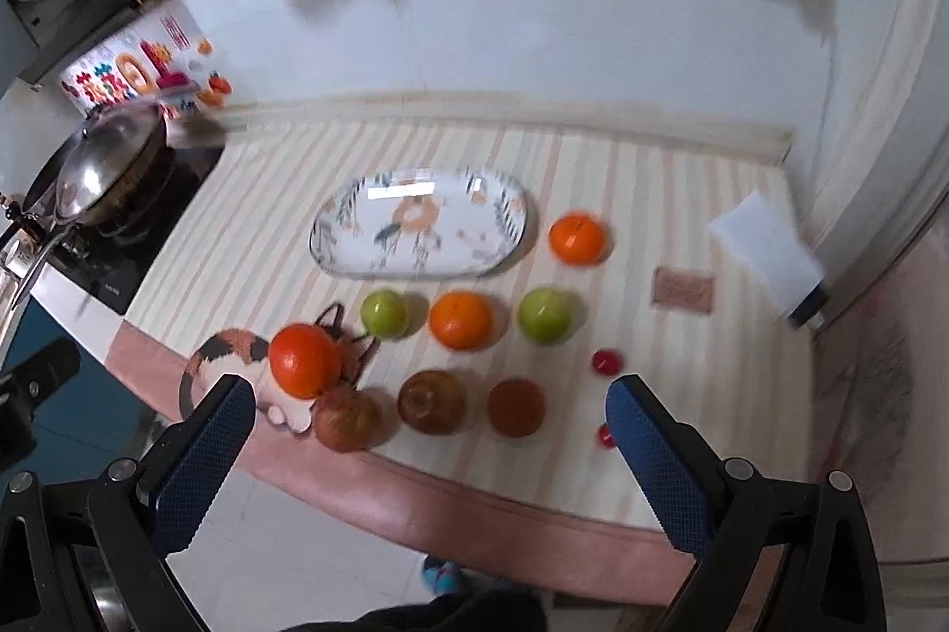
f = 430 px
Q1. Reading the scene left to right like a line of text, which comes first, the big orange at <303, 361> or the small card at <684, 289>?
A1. The big orange

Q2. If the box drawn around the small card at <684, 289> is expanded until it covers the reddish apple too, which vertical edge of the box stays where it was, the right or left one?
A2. Right

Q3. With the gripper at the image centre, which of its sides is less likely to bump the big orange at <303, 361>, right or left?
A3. Right

